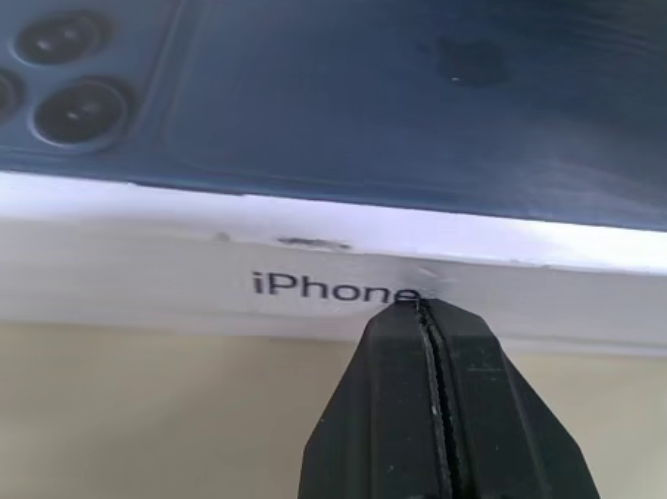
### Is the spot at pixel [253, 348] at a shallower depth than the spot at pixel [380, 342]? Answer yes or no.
no

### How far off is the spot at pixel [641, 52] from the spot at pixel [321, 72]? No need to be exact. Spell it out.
seven centimetres

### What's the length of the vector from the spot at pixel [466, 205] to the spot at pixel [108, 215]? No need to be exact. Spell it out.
six centimetres

